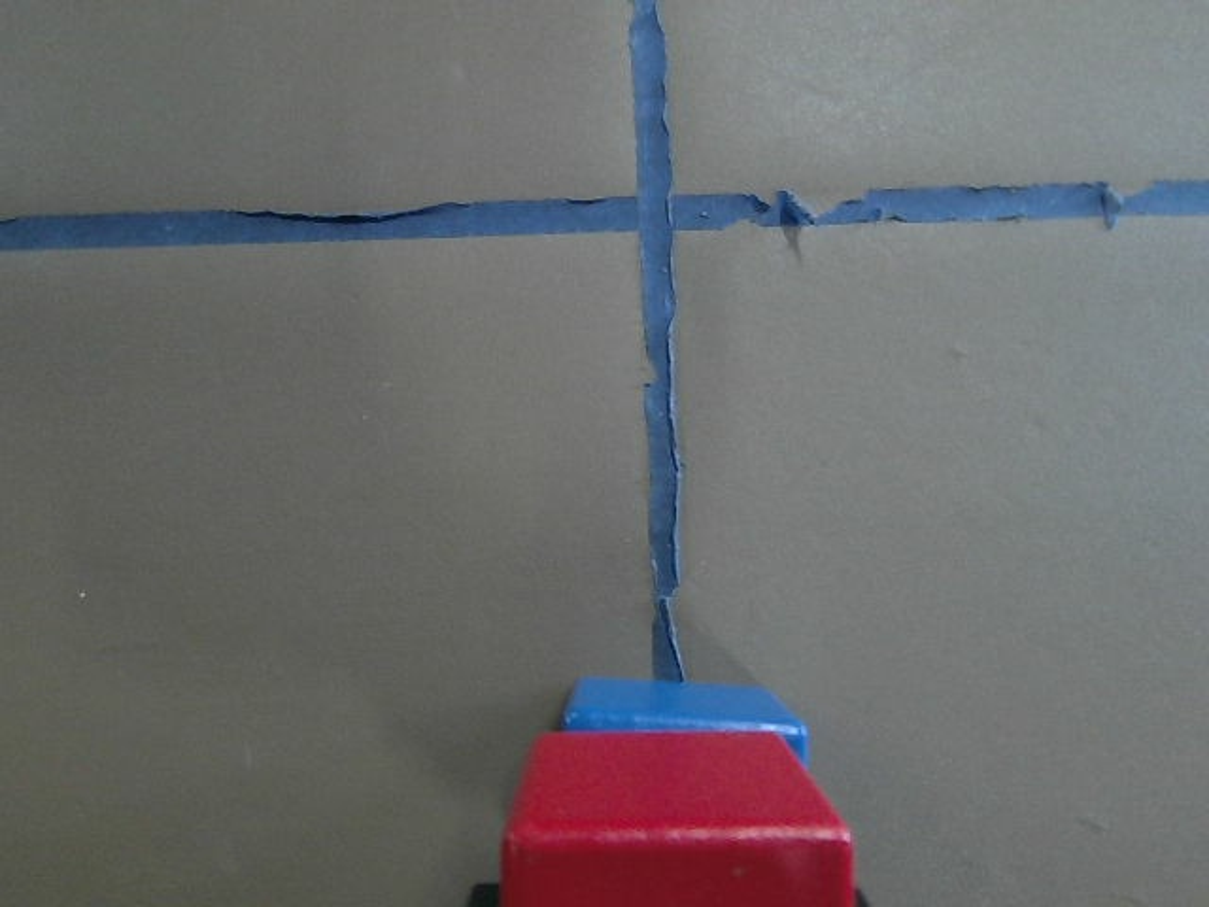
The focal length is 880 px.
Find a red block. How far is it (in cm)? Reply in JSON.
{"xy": [628, 821], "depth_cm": 13.4}
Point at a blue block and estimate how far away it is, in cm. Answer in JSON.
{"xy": [607, 703], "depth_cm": 19.5}
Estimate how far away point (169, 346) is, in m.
0.24
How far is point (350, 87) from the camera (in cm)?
25.0
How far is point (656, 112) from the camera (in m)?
0.25
